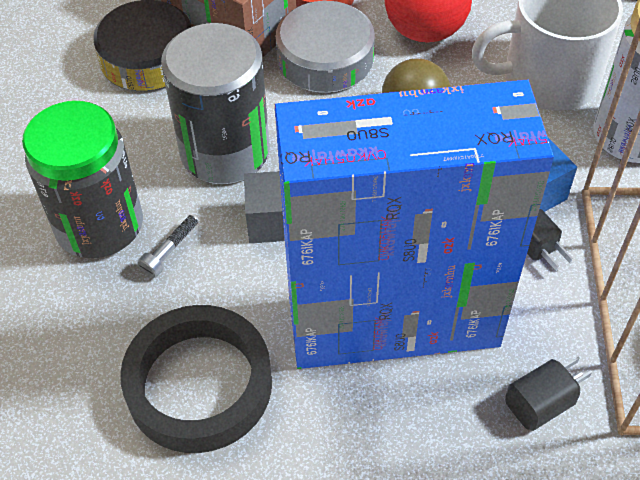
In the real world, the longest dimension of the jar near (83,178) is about 12.0cm.
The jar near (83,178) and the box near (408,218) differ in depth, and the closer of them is the box.
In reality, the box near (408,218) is 14.7cm wide.
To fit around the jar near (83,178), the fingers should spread 6.6cm.
